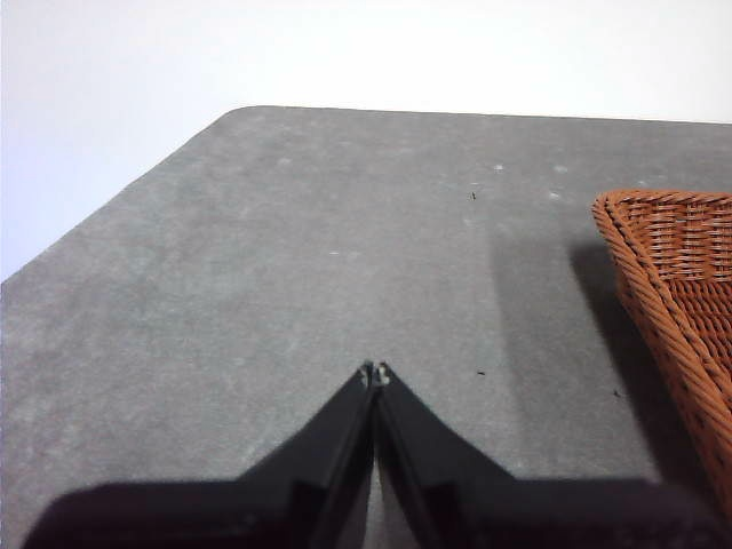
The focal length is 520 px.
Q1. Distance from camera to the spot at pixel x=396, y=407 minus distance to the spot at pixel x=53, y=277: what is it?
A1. -27.1 centimetres

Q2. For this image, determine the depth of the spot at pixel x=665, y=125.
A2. 67.7 centimetres

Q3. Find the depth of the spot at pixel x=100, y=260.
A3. 39.5 centimetres

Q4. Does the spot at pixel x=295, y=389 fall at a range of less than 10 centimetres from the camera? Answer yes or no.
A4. no

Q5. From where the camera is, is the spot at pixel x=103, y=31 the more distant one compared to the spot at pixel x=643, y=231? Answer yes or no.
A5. yes

